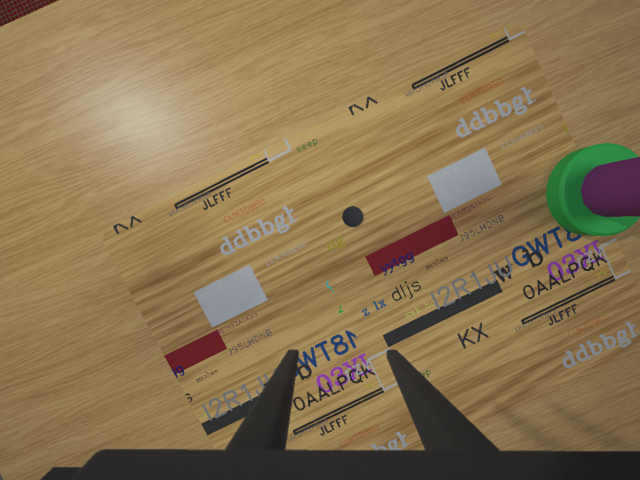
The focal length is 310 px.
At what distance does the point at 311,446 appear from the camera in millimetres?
333

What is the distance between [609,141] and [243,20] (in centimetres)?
38.8

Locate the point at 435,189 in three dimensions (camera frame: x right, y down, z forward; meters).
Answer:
(0.118, -0.052, 0.318)

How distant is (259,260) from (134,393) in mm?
195

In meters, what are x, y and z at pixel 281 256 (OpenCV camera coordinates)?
(-0.040, 0.017, 0.321)

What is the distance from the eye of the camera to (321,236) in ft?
1.050

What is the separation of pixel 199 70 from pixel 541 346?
453 millimetres

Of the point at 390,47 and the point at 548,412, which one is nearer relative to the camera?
the point at 390,47

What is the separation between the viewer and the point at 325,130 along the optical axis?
0.314 m

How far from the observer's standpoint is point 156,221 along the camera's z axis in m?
0.318

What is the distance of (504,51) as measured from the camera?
0.310 m

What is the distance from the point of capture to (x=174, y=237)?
1.047 ft

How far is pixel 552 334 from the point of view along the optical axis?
32.8cm

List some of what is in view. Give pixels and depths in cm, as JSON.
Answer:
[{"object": "coin", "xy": [352, 216], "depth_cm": 31.7}]

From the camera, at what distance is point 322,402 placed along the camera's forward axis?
0.330 m

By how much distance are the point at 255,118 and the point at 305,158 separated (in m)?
0.064
